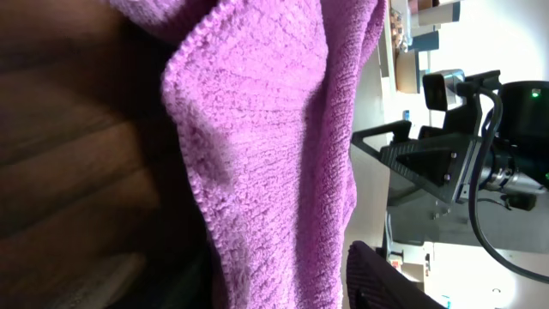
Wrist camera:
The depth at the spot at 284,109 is 16.5 centimeters.
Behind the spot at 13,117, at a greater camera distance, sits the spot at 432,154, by 21.1 centimeters.
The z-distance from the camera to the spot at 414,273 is 342.5 centimeters.
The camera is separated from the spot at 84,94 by 7.2 centimeters.
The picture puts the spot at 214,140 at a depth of 8.0 centimeters.
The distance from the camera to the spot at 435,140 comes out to 26.2 centimeters.
